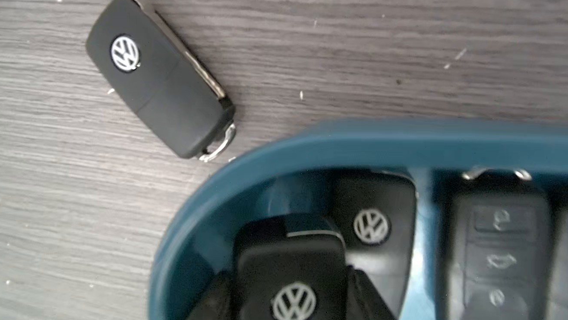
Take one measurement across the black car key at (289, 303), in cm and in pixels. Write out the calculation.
True size ≈ 3.0 cm
Opposite edges: (234, 303), (344, 303)
Apparent size = 344 - 234 = 110 px
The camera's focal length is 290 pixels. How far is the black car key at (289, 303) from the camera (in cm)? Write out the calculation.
Distance = focal length · true size / apparent size = 290 · 3.0 / 110 = 7.9 cm
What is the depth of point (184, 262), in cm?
7.3
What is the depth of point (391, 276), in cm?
9.5
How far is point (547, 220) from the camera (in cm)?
8.8
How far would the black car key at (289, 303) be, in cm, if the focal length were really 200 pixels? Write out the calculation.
Distance = focal length · true size / apparent size = 200 · 3.0 / 110 = 5.5 cm
